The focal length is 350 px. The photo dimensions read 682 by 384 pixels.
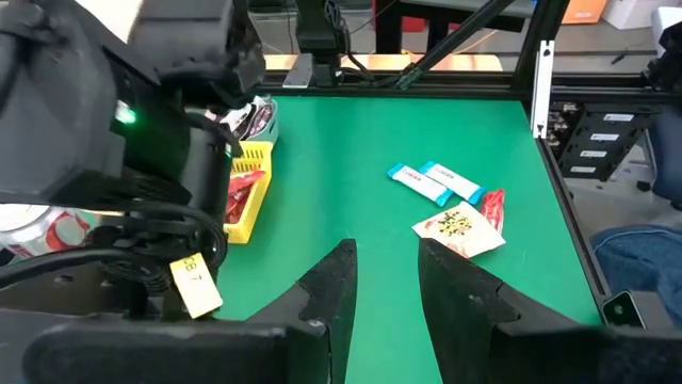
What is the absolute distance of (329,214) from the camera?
0.470 m

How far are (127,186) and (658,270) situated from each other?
603 millimetres

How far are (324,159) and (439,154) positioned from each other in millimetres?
180

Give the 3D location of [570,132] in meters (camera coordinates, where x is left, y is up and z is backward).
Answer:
(-0.428, 0.119, -0.646)

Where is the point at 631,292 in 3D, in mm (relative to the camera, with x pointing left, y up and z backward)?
(-267, -90, -318)

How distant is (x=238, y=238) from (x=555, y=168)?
46.0cm

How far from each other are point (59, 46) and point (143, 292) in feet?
0.341

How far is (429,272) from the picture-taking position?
9.0 centimetres

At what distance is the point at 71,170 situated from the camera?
11.7 centimetres

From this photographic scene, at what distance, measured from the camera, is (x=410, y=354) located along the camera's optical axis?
0.344m

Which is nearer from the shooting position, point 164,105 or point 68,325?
point 68,325

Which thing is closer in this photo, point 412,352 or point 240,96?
point 240,96

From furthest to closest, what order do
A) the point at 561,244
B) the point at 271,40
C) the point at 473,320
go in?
the point at 271,40, the point at 561,244, the point at 473,320

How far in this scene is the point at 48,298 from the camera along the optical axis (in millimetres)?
133

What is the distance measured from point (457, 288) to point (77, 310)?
0.467 feet

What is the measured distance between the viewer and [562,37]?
2.540m

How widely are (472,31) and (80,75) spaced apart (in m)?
0.563

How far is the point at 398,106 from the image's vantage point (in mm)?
631

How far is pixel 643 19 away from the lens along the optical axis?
8.040 ft

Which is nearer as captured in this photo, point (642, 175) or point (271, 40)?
point (642, 175)

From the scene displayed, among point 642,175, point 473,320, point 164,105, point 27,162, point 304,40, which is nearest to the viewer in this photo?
point 473,320

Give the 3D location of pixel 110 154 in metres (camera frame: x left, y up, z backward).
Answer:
(0.089, 0.016, -0.130)

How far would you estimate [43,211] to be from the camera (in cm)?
33.8
